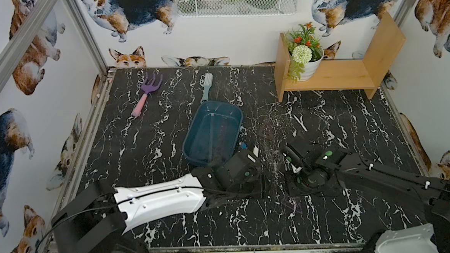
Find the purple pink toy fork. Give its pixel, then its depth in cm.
(148, 87), 117.5 cm
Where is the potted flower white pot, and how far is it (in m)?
(305, 49), 0.961 m
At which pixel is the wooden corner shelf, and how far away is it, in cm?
(379, 50), 107.6 cm
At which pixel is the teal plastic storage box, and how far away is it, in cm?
(213, 132), 102.9 cm
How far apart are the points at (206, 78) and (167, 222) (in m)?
0.566
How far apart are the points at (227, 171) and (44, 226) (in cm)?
63.8
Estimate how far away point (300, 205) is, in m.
0.865
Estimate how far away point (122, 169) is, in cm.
94.4
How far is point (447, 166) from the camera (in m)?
0.897
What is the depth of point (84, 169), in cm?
94.9
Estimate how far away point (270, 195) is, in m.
0.886
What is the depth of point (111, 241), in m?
0.433
